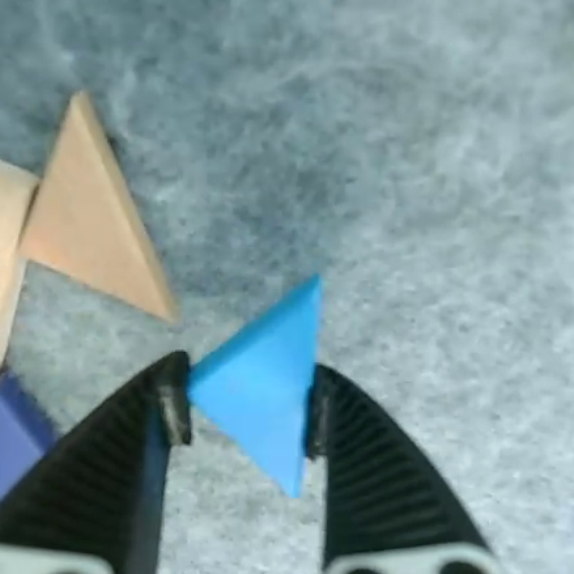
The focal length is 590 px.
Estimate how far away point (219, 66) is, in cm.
10.8
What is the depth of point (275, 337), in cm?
10.9
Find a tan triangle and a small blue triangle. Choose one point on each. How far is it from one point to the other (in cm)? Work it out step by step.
Tan triangle: pixel (84, 232), depth ≈ 11.5 cm
Small blue triangle: pixel (250, 386), depth ≈ 11.2 cm
Gap across the image ≈ 4.4 cm
Depth gap = 11.5 - 11.2 = 0.3 cm
Straight-line distance = √(gap across the image² + depth gap²) = √(4.4² + 0.3²) = 4.4 cm
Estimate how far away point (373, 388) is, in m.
0.139
